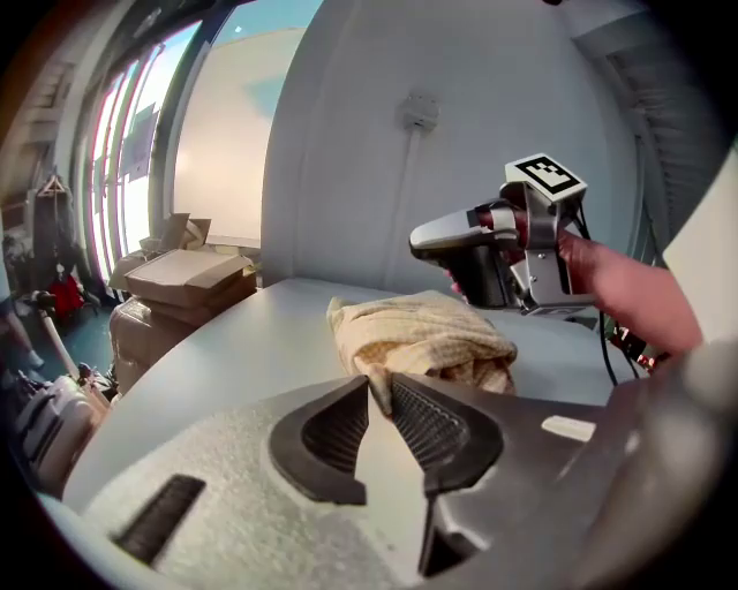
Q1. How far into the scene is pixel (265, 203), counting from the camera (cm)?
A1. 38.2

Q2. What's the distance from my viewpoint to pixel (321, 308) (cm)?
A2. 33.7

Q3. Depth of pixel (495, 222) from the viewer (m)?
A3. 0.134

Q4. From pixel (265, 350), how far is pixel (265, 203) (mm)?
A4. 385

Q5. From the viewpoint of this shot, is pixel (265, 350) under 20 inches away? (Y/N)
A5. Y

